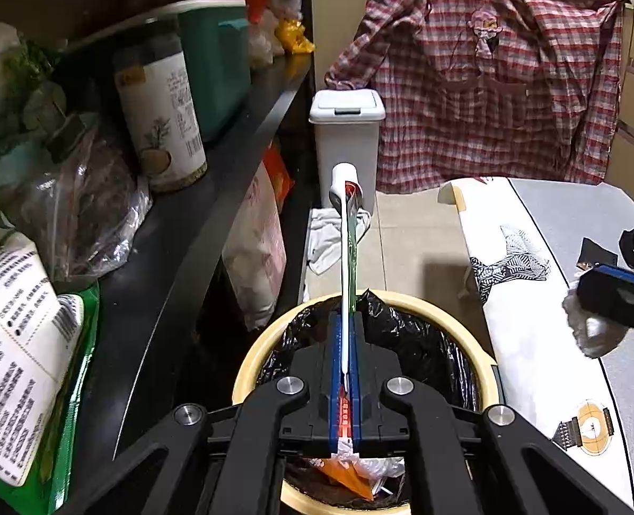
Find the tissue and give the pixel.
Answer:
(590, 328)

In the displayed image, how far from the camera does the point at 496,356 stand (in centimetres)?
32.3

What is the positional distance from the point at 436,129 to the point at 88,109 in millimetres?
1017

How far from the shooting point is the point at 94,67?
211 mm

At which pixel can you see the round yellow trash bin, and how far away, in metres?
(477, 361), 0.318 metres

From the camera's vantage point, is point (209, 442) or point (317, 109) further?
point (317, 109)

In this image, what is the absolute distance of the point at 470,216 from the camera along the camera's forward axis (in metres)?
0.450

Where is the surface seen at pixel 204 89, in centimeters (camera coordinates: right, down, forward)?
(-11.7, -16.6, 28.6)

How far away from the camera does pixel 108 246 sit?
20.2 centimetres

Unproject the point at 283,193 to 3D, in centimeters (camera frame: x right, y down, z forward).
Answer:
(-8.2, -15.3, 77.2)

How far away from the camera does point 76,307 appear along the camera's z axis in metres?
0.148

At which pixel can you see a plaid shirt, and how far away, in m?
[493,85], 0.769 m

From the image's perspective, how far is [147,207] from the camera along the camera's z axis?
245mm

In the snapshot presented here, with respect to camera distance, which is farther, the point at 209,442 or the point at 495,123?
the point at 495,123

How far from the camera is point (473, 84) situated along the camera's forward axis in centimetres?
80.8

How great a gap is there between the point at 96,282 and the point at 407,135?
100.6 centimetres

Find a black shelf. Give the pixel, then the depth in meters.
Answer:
[176, 255], 0.210 meters

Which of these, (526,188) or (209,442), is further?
(526,188)

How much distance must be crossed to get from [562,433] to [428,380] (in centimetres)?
18.0

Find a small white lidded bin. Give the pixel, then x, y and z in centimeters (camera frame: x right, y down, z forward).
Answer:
[346, 139], at (7.2, -30.3, 79.8)

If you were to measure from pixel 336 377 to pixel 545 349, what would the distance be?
32.4cm

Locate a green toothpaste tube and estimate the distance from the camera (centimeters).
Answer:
[348, 233], 14.1 centimeters

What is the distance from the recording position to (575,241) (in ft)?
1.321
